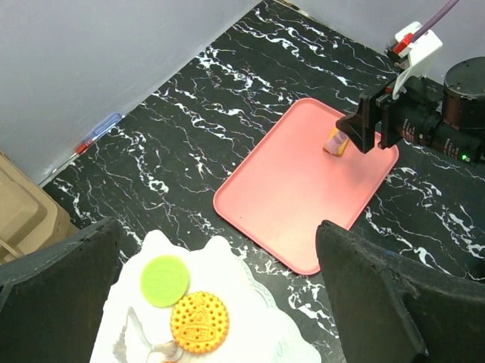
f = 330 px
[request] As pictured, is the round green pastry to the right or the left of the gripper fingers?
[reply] left
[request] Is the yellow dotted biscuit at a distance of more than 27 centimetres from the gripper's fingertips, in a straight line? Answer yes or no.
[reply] no
